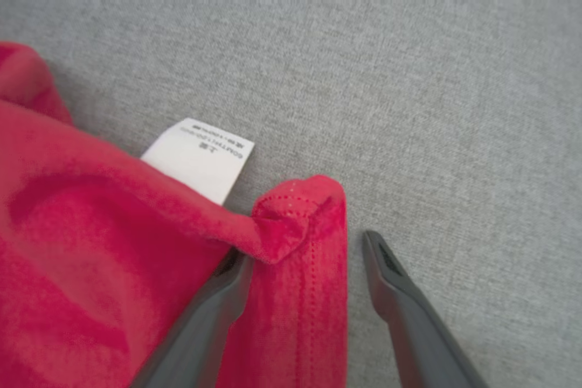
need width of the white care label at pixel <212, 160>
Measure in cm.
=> 3.2 cm
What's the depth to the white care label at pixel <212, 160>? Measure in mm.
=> 93 mm
